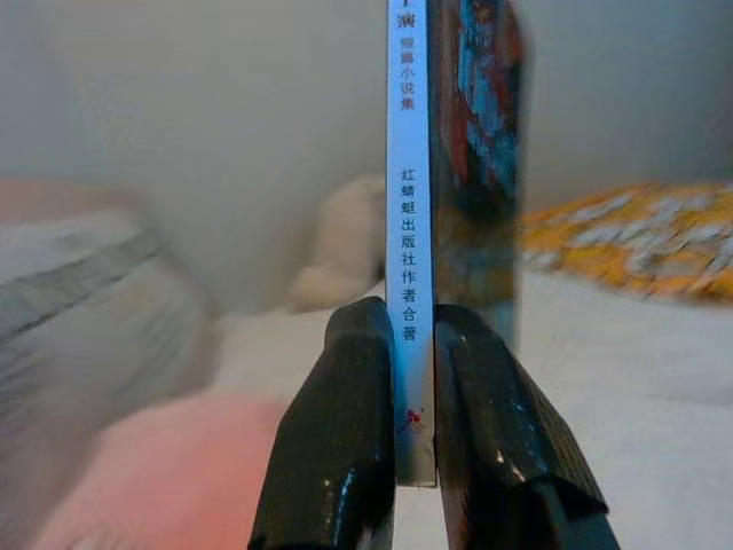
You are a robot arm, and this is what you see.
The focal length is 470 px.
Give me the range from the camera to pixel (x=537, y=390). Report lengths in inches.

The depth of pixel (x=537, y=390) is 2.8 in.

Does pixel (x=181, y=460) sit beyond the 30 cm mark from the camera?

yes

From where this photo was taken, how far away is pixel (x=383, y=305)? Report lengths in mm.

Along the camera's viewing axis, pixel (x=383, y=305) is 91 mm out.

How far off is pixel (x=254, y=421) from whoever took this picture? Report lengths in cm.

Pixel (x=254, y=421) appears at a camera distance of 47.5 cm.

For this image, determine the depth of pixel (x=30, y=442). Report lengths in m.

The estimated depth of pixel (x=30, y=442) from the camera is 0.450 m.

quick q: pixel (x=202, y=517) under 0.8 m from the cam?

yes

